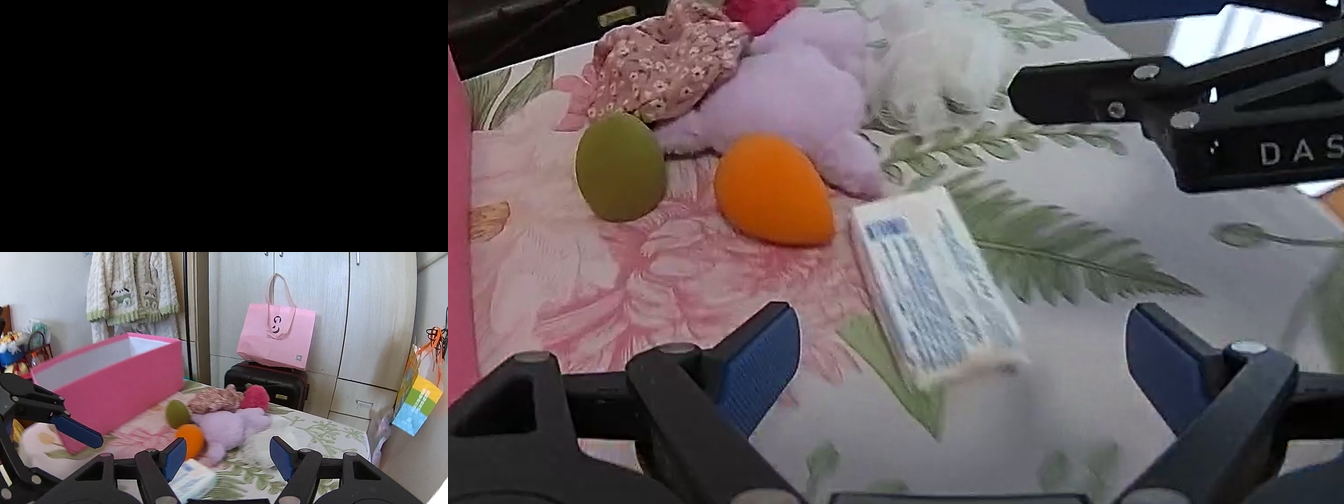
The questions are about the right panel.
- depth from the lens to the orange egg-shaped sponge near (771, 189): 250 millimetres
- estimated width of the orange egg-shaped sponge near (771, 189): 45 millimetres
